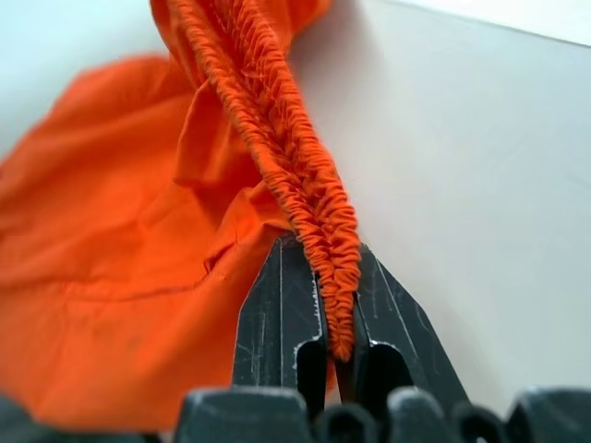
[request] I'm trying to figure out if the spot at pixel 296,165 or the spot at pixel 179,213 is closer to the camera. Which? Answer in a sentence.
[reply] When the spot at pixel 296,165 and the spot at pixel 179,213 are compared by distance to the camera, the closer is the spot at pixel 296,165.
[request] Which lies at a shorter distance from the camera: the spot at pixel 290,329 or the spot at pixel 122,153? Answer in a sentence.
[reply] Of the two, the spot at pixel 290,329 and the spot at pixel 122,153, the one nearest the camera is the spot at pixel 290,329.
[request] From the camera, how far is the spot at pixel 313,228? Round it. Answer in a sentence.
[reply] The range from the camera to the spot at pixel 313,228 is 7 centimetres.
